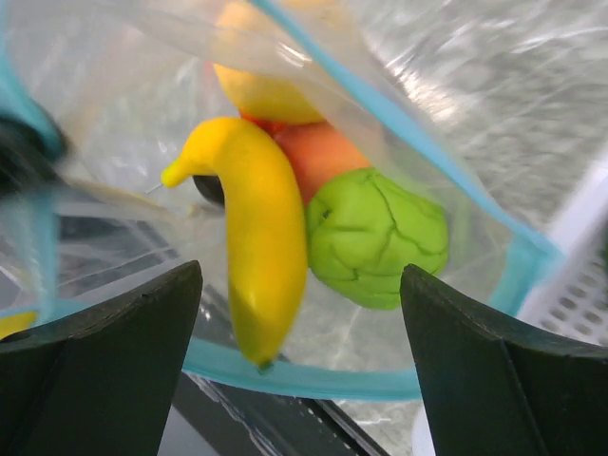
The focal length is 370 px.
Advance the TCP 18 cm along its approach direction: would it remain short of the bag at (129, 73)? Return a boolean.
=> True
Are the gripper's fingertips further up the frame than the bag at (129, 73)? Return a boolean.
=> False.
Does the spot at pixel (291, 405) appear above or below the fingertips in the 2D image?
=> The spot at pixel (291, 405) appears below the fingertips in the 2D image.
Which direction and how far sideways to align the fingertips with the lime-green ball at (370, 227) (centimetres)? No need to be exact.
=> Best guess: 3 cm right.
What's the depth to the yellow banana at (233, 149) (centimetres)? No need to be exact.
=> Around 18 cm.
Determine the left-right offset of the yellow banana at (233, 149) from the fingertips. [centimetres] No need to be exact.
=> Estimate: 3 cm left.
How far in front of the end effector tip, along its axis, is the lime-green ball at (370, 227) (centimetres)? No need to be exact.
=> Around 2 cm to go.
